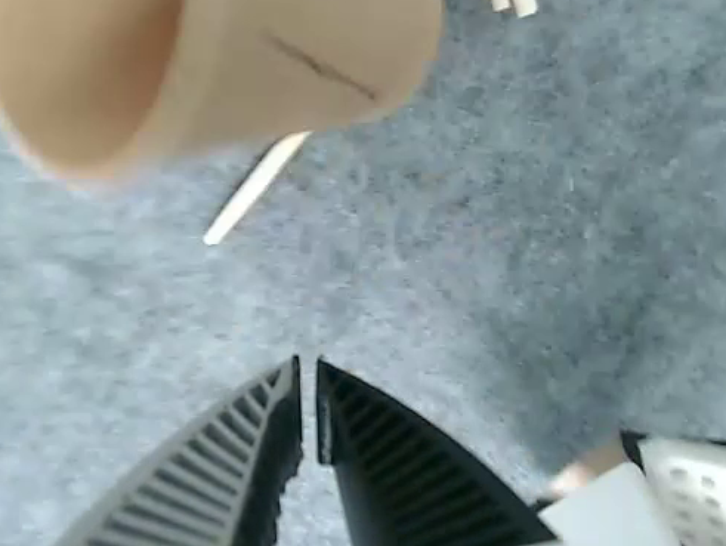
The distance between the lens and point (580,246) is 0.211 metres.
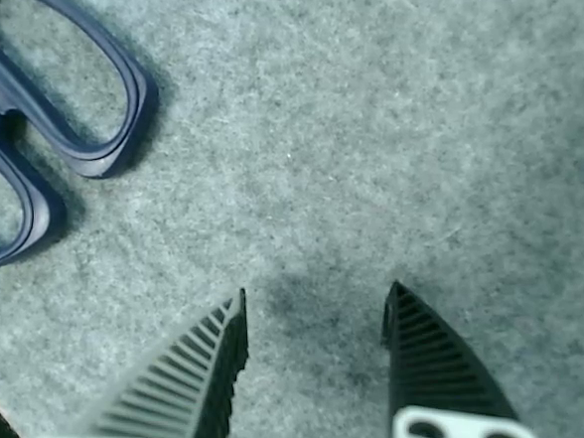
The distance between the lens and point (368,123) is 0.118 metres.
